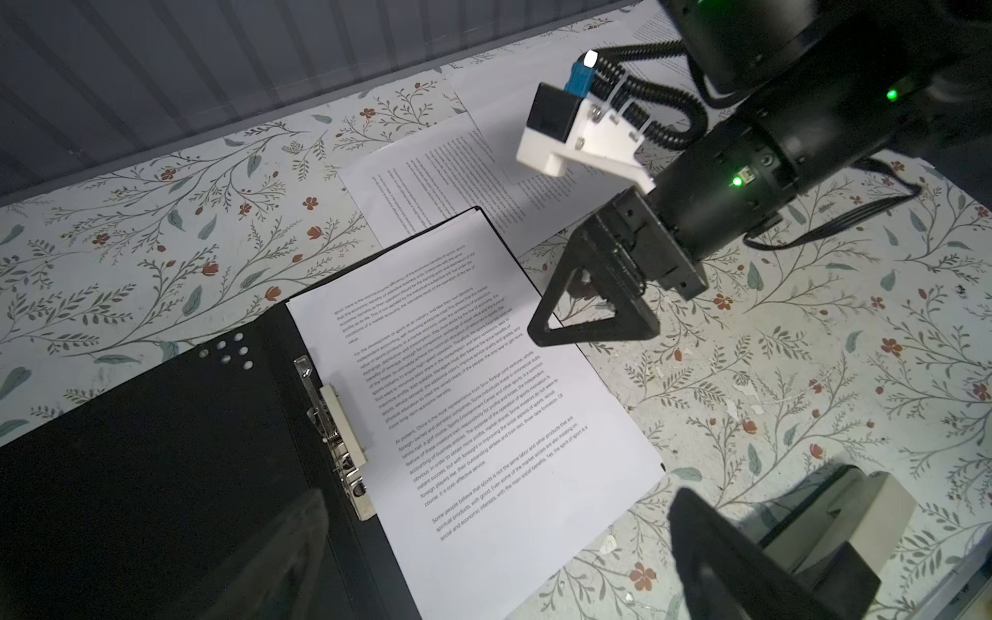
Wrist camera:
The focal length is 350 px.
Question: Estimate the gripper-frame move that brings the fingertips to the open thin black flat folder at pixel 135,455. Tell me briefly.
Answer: It's 29.3 centimetres left, 13.9 centimetres down and 14.6 centimetres forward.

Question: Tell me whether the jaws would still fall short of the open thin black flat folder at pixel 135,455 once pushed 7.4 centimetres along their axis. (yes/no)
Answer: yes

